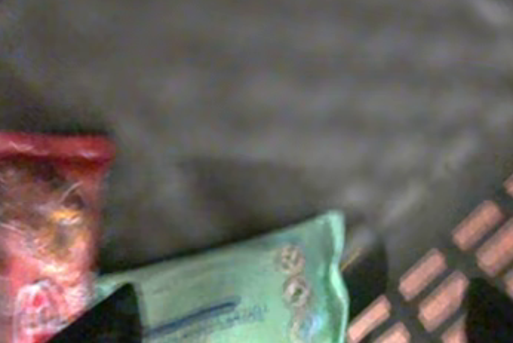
If a sheet slid horizontally across the camera's lens and covered the crinkled teal snack pouch at (243, 303) before the long red-brown chocolate bar wrapper at (49, 167), which side did it come in from, left or right? right
Asked to hand over the left-hand one of the two as seen in the picture, which would you give, the crinkled teal snack pouch at (243, 303) or the long red-brown chocolate bar wrapper at (49, 167)? the long red-brown chocolate bar wrapper
